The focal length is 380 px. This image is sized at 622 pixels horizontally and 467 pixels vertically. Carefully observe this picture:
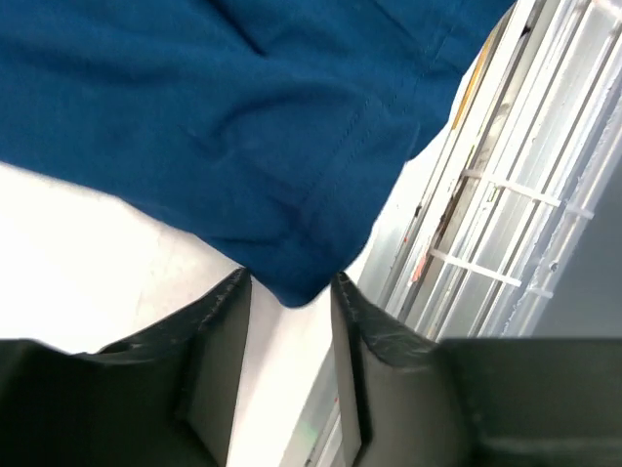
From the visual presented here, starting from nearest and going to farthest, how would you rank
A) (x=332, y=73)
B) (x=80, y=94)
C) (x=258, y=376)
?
(x=80, y=94) → (x=332, y=73) → (x=258, y=376)

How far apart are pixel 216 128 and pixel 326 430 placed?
0.586 ft

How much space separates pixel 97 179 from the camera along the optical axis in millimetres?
136

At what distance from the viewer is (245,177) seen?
0.483ft

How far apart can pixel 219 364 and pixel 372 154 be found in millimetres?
102

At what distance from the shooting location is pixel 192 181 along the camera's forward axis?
0.141 m

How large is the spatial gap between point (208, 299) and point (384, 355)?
61mm

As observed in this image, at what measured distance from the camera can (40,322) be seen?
0.145 meters

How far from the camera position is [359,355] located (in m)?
0.073

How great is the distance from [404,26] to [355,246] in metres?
0.092

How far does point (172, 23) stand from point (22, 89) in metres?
0.053

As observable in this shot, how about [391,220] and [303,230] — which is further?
[391,220]

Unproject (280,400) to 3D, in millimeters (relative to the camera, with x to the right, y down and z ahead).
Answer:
(-16, 85, 195)

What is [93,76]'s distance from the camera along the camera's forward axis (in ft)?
0.417

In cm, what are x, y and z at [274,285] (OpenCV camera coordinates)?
(-1.5, 2.2, 16.1)

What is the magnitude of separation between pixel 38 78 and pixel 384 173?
0.424 ft

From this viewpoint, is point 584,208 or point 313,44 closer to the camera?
point 313,44

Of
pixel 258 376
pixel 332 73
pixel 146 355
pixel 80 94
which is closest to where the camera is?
pixel 146 355

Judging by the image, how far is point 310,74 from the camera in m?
0.144

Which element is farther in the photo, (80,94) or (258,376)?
(258,376)

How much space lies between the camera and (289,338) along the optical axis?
0.187m

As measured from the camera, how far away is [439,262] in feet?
0.710

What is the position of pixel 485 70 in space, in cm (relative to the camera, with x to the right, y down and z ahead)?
(9.4, -8.7, 20.6)
